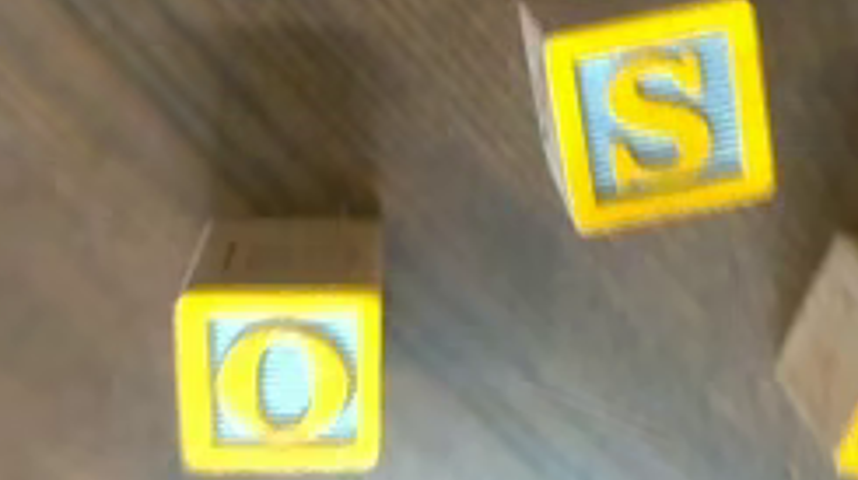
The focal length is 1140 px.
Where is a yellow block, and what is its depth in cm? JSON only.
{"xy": [639, 40], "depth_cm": 16.0}
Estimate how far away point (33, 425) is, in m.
0.207
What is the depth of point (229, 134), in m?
0.194
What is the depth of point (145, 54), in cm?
18.9
